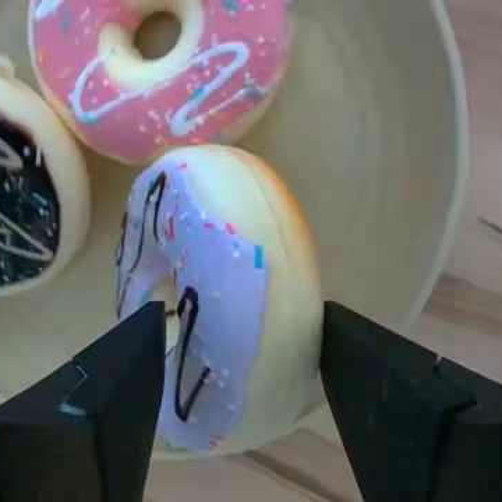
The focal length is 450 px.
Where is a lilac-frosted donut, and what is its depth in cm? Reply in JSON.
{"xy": [216, 292], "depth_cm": 8.9}
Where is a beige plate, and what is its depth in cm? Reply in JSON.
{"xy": [419, 166], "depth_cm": 13.3}
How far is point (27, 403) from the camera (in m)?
0.059
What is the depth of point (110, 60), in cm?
12.8
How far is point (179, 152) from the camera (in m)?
0.104
